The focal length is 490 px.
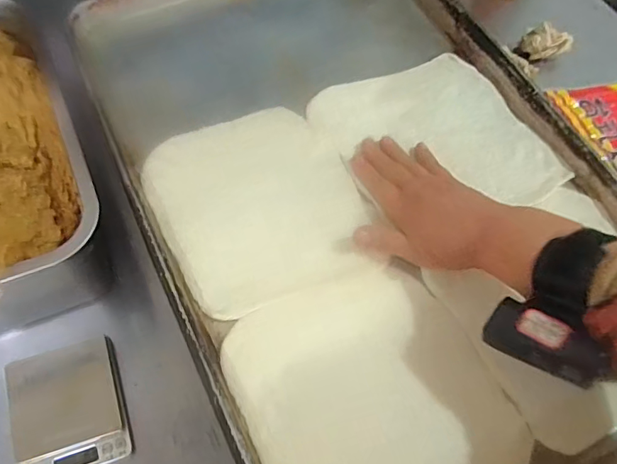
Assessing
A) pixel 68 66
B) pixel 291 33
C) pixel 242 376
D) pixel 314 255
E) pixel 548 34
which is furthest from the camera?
pixel 548 34

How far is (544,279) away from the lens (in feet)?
1.136

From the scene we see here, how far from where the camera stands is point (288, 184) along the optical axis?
1.546 feet

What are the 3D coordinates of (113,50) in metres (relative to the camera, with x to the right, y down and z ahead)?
(-0.202, -0.186, 0.501)

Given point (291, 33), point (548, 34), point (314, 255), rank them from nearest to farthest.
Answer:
point (314, 255) < point (291, 33) < point (548, 34)

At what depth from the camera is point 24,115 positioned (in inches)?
19.73

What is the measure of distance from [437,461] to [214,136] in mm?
345

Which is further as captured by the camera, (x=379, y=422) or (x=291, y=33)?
(x=291, y=33)

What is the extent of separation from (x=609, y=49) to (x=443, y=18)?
390 millimetres

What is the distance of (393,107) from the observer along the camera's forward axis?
20.37 inches

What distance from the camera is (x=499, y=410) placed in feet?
1.262

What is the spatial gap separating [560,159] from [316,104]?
0.245 m

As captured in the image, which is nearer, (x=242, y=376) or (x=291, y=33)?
(x=242, y=376)

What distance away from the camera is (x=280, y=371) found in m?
0.382

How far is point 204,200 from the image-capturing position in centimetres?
45.0

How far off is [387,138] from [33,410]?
16.92 inches

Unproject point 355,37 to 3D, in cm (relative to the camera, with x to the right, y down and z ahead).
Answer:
(5.0, -21.5, 56.3)

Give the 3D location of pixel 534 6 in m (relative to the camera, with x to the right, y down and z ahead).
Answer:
(0.363, -0.364, 0.846)

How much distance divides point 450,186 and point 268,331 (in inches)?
7.88

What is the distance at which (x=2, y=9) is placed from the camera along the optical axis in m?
0.536

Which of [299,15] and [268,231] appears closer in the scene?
[268,231]

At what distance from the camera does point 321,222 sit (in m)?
0.453

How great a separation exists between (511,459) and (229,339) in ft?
0.750
